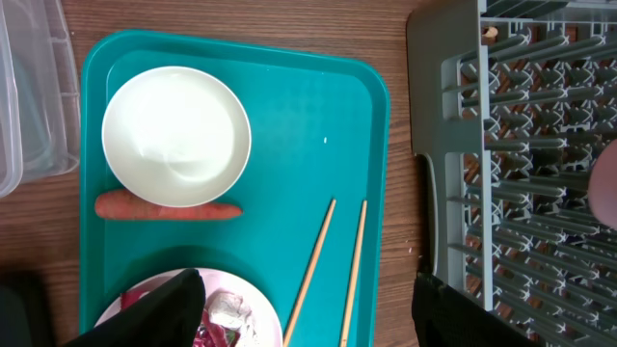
[INFO] end effector tip to the white bowl seen at x=176, y=128 distance: 25.1 cm.
[INFO] gripper tip distance to the plate seen at x=222, y=280: 24.7 cm.
[INFO] the teal tray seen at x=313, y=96 lateral offset from jaws: 0.5 cm right.
